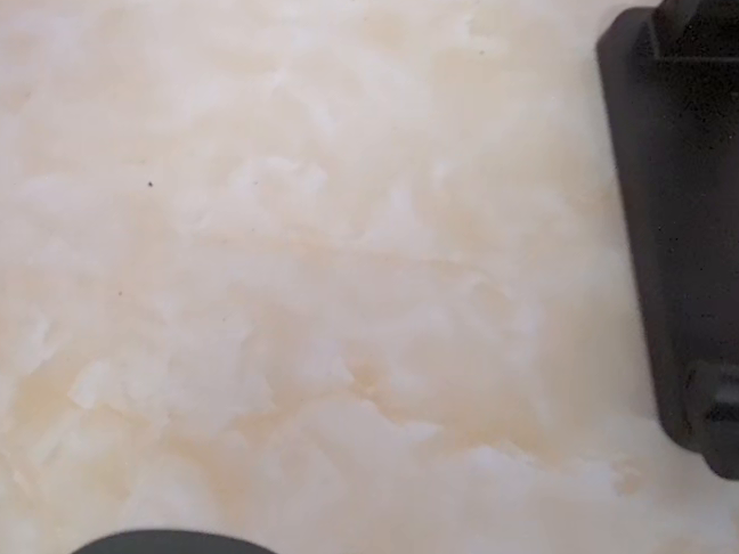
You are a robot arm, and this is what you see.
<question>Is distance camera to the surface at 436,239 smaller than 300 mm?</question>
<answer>yes</answer>
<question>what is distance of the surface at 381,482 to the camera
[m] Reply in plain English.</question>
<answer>From where the picture was taken, the surface at 381,482 is about 0.187 m away.</answer>
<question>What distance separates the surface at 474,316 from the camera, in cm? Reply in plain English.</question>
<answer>The depth of the surface at 474,316 is 20.8 cm.</answer>
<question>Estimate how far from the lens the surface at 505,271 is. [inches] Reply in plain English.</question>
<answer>The camera is separated from the surface at 505,271 by 8.4 in.</answer>
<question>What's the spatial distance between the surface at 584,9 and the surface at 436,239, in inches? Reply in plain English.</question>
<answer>The estimated distance from the surface at 436,239 to the surface at 584,9 is 3.3 in.</answer>
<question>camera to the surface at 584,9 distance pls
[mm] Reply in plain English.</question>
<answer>The surface at 584,9 lies at roughly 251 mm from the camera.</answer>
